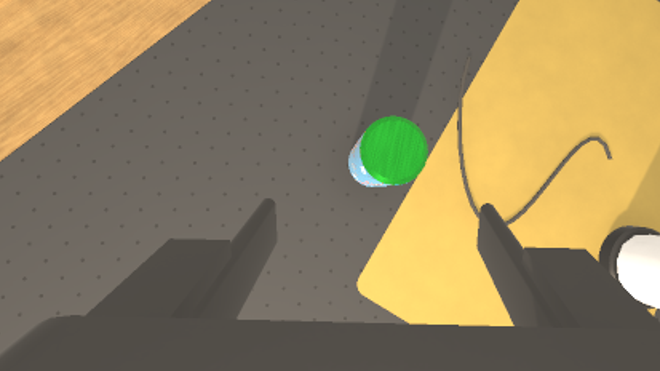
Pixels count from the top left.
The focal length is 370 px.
### In the tool frame, what's the up-or-down component of the offset to the spot at pixel 104,275 from the tool axis (mm)? Roughly is fine. Say it as you would aloud.
down: one hundred fifty-four millimetres

### If we only count the gripper's forward direction, how far is the can at pixel 389,152 from the fingertips (mm)? Roughly is fine. Say it as you would aloud.
one hundred forty-seven millimetres

### fingertips—the spot at pixel 504,173 distance (mm)? Roughly is fine. Say it as you would aloud.
three hundred thirty-four millimetres

### To center the gripper on the spot at pixel 104,275, go left or right?
left

### Compute the x-y correction (tool frame, no approach) needed to point the gripper at the spot at pixel 424,298. [mm] Roughly is fine. Say it as you would aloud.
right: forty-eight millimetres, down: two hundred one millimetres

### Is the closest approach of the TCP's axis to the can at pixel 389,152 within 40 millimetres? (Y/N)
Y

### From this vantage point, how far off is the spot at pixel 424,298 (mm)? Roughly is fine. Say it as you would aloud.
three hundred ninety-seven millimetres

